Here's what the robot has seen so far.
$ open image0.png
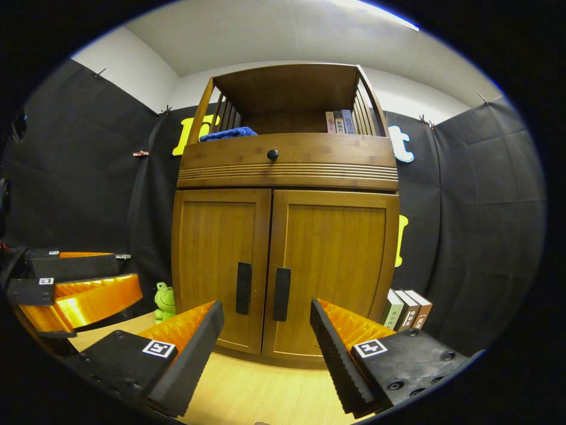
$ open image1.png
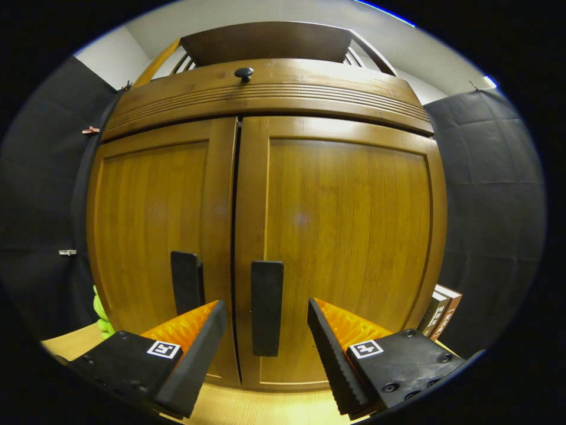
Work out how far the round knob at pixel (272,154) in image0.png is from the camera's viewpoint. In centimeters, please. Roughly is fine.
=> Approximately 41 centimeters.
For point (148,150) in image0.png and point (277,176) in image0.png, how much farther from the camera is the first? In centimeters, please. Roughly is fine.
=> Approximately 55 centimeters.
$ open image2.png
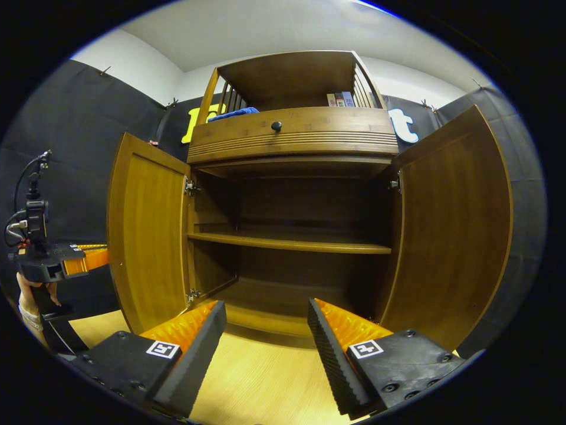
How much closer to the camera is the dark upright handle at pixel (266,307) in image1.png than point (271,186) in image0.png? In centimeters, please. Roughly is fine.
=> 25 centimeters.
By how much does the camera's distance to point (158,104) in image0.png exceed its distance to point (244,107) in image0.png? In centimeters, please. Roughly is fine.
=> Approximately 29 centimeters.
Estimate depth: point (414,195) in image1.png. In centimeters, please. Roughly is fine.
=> Approximately 20 centimeters.
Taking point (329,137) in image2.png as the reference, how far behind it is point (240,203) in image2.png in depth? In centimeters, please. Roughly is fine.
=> Approximately 43 centimeters.
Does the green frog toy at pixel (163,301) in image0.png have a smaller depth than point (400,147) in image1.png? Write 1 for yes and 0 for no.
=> 0
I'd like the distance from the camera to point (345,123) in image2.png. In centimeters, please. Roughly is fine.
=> Approximately 39 centimeters.
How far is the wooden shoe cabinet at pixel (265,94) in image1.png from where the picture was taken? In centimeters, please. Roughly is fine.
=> Approximately 20 centimeters.
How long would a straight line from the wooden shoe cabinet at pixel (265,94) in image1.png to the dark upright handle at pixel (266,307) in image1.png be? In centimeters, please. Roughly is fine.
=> Approximately 29 centimeters.
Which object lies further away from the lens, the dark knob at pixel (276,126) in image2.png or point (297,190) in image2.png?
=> Point (297,190) in image2.png.
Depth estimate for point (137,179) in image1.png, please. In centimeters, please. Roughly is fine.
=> Approximately 20 centimeters.
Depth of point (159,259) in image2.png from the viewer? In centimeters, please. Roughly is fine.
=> Approximately 36 centimeters.
